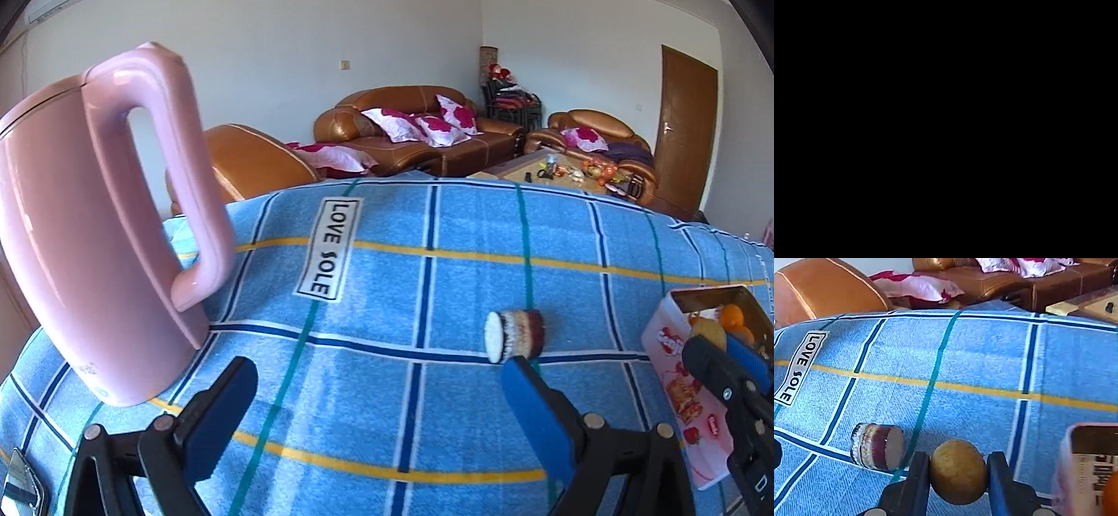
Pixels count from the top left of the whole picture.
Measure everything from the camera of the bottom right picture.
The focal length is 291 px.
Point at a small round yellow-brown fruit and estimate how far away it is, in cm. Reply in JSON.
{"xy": [958, 478], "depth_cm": 10.6}
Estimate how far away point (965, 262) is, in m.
2.095
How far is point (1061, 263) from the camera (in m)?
2.445
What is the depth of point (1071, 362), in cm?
22.4
